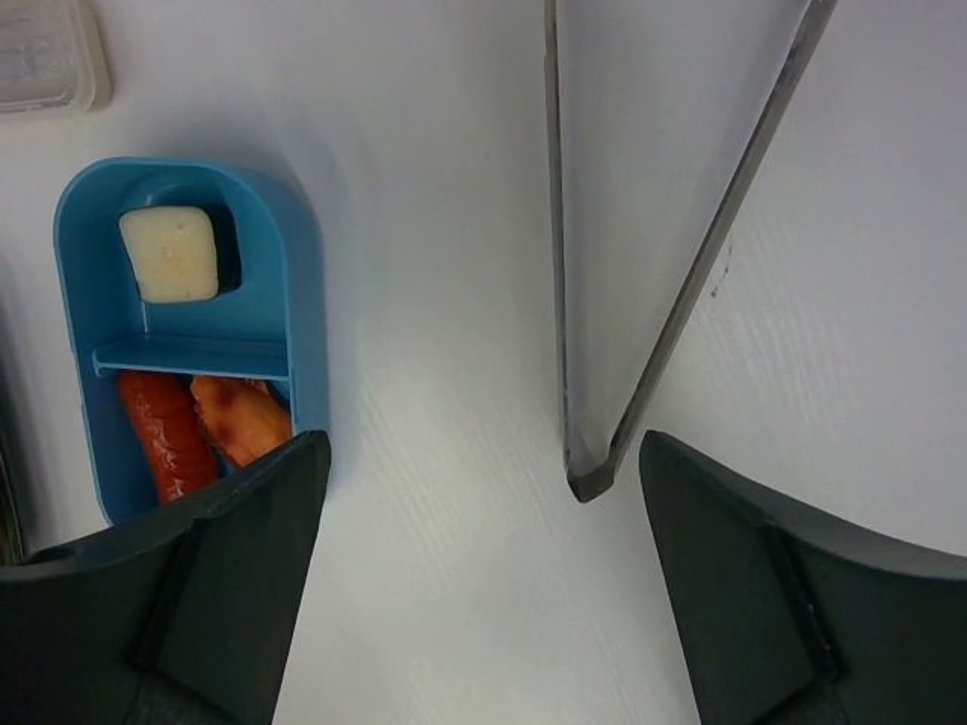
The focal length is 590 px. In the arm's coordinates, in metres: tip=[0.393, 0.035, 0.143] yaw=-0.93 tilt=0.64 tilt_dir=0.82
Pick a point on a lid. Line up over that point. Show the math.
Lid: at (52, 56)
Spot straight below the gripper: (522, 343)
Gap right in the picture ≈ -0.201 m
Gap up in the picture ≈ 0.126 m
Picture right, in the arm's axes = (cos(yaw), sin(yaw)) = (cos(-0.93), sin(-0.93)) = (0.598, -0.802)
Picture up, in the arm's axes = (-sin(yaw), cos(yaw)) = (0.802, 0.598)
Move = gap right × picture right + gap up × picture up = -0.201 × (0.598, -0.802) + 0.126 × (0.802, 0.598) = (-0.019, 0.237) m
New position = tip + move = (0.393, 0.035) + (-0.019, 0.237) = (0.374, 0.272) m
Length of the move = √((-0.019)² + 0.237²) = 0.238 m
Lined up before the move (within 0.02 m)? 0.238 ≥ 0.02, so no
